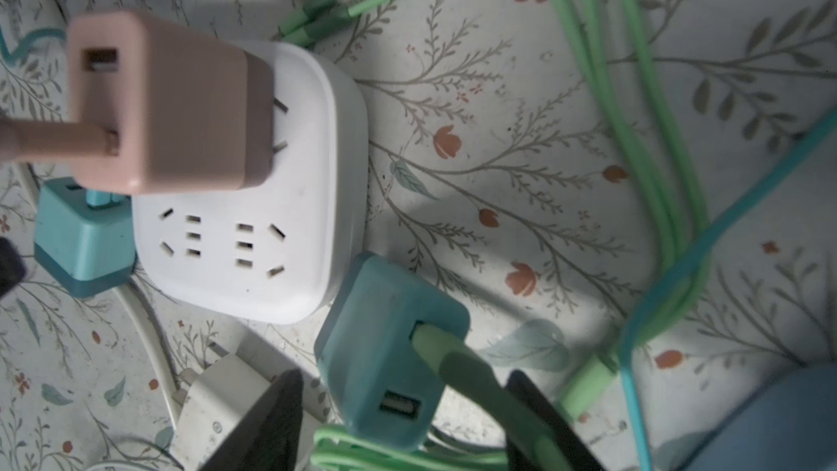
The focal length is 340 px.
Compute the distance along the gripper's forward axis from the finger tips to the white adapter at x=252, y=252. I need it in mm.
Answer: To be level with the white adapter at x=252, y=252, the gripper must still advance 45 mm.
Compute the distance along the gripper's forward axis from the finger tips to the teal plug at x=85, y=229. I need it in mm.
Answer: To be level with the teal plug at x=85, y=229, the gripper must still advance 77 mm.
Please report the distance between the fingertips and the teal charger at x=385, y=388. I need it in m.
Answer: The teal charger at x=385, y=388 lies roughly 0.004 m from the fingertips.
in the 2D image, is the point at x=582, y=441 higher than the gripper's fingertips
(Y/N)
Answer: N.
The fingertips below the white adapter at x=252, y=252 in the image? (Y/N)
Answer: Y.
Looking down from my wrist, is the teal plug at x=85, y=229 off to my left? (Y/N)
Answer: Y.
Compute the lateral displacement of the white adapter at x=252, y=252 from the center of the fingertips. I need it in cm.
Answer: The lateral offset of the white adapter at x=252, y=252 from the gripper fingertips is 5.5 cm left.
